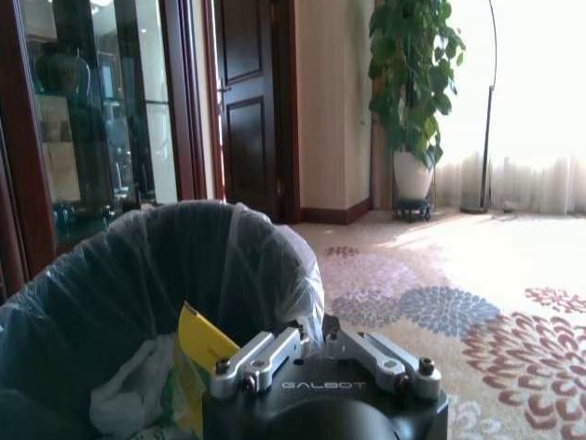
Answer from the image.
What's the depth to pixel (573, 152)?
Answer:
2.30 meters
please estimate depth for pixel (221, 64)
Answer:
2.78 meters
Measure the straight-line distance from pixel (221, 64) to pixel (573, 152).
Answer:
2.95 meters
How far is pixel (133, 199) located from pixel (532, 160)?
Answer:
2.91 meters
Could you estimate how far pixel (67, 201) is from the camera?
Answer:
0.76 meters
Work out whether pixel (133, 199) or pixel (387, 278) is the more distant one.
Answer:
Pixel (387, 278)
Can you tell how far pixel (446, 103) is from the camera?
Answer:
2.17 meters
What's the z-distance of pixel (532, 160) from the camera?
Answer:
2.45 meters
